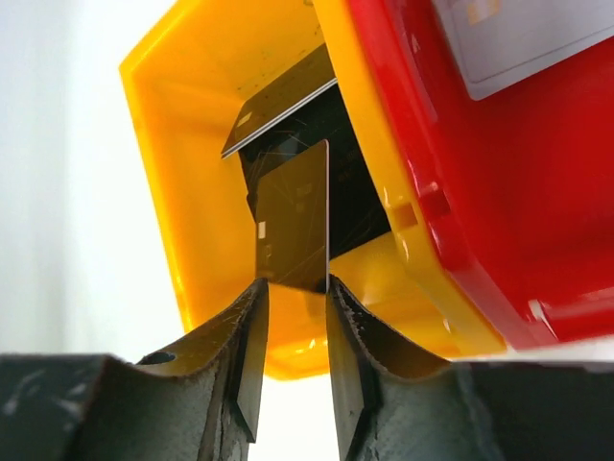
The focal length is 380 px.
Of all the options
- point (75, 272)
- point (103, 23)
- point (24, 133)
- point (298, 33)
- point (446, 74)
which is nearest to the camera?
point (446, 74)

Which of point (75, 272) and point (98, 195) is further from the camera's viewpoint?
point (75, 272)

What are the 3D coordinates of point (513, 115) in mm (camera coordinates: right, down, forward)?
(85, -49, 154)

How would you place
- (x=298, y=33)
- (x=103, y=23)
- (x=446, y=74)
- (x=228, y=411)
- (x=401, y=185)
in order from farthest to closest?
(x=103, y=23) > (x=298, y=33) > (x=446, y=74) > (x=401, y=185) > (x=228, y=411)

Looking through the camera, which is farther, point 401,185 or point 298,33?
point 298,33

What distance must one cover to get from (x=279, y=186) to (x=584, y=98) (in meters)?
0.124

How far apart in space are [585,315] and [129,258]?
1.083 feet

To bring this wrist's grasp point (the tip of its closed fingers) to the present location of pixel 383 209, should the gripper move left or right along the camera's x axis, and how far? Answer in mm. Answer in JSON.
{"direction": "right", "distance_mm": 38}

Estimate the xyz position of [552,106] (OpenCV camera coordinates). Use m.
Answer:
(0.097, -0.050, 0.146)

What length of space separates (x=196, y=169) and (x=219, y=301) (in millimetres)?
68

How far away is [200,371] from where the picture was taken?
6.2 cm

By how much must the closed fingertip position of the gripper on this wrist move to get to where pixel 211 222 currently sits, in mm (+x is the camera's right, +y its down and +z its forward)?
(-44, -26, 41)

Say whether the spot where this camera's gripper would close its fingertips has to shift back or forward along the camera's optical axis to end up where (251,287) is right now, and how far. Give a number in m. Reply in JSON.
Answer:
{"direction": "back", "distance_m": 0.020}

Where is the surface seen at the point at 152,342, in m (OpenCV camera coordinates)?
(-0.133, 0.094, 0.322)

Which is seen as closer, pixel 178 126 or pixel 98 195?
pixel 178 126

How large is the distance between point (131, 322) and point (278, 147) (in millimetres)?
237

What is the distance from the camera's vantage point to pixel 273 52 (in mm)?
194

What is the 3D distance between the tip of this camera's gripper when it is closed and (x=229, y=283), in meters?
0.052

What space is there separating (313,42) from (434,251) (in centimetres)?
14.0

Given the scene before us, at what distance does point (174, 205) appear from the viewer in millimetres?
177

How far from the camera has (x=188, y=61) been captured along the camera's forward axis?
0.612 feet

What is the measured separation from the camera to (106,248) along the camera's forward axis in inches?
14.06

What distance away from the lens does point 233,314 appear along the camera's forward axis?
103 mm

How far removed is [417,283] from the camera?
0.114m

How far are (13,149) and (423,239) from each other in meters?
0.565

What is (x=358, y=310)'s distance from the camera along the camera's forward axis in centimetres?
10.7

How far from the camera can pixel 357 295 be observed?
0.201m
